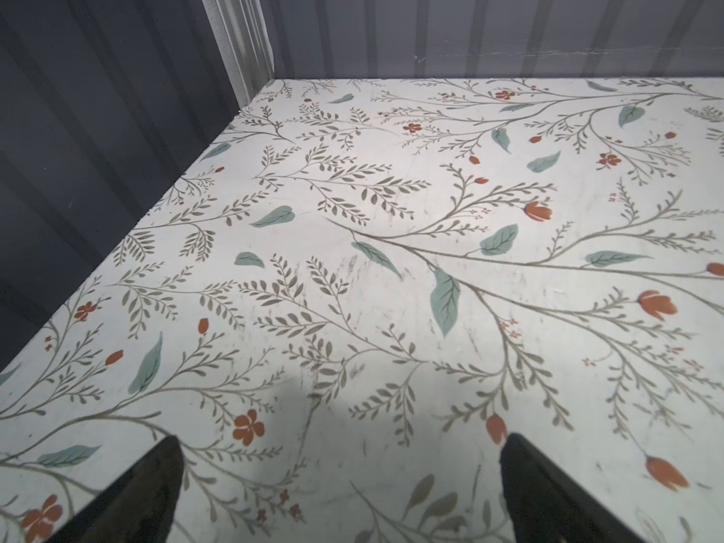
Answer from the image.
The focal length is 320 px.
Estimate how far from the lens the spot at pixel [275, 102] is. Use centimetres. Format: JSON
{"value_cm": 33.8}

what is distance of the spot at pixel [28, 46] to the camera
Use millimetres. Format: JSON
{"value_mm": 198}

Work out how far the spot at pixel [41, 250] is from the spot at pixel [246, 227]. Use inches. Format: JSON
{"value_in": 6.1}

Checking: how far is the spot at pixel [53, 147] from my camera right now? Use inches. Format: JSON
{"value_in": 8.6}

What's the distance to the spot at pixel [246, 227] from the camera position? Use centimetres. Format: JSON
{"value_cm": 22.4}

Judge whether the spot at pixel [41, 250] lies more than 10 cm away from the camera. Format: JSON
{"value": true}

